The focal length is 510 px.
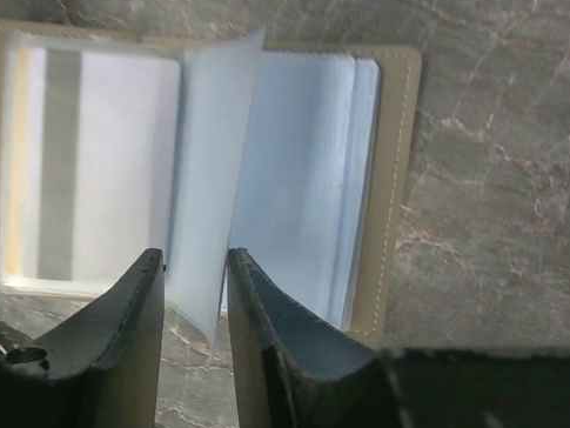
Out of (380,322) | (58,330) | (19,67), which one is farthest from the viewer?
(380,322)

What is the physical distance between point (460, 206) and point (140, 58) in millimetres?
123

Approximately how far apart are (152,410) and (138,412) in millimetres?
27

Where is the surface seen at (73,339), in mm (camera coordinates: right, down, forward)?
(-34, 20, 77)

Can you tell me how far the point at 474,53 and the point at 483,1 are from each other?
17 millimetres

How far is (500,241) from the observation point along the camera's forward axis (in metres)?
0.187

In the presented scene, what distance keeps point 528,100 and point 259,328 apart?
13.6 centimetres

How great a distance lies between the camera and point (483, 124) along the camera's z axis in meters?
0.182

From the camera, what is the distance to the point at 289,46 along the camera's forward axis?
0.182 metres

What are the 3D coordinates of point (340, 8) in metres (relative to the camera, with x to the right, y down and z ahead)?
(0.019, -0.072, 0.181)

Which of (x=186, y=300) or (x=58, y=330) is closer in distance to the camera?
(x=58, y=330)

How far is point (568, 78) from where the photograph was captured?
0.178 meters

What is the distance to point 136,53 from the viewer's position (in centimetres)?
17.4

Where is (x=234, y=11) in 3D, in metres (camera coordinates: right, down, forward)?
(-0.019, -0.075, 0.184)

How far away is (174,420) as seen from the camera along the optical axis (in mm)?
209

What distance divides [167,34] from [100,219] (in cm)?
7.5

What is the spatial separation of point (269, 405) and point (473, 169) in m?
0.137

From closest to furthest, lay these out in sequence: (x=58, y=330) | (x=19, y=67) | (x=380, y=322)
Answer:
(x=58, y=330)
(x=19, y=67)
(x=380, y=322)

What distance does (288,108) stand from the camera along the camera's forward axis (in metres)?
0.184

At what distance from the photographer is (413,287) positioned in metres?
0.192

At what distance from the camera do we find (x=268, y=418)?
0.072m

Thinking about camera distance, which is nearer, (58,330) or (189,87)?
(58,330)

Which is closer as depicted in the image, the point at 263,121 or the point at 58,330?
the point at 58,330
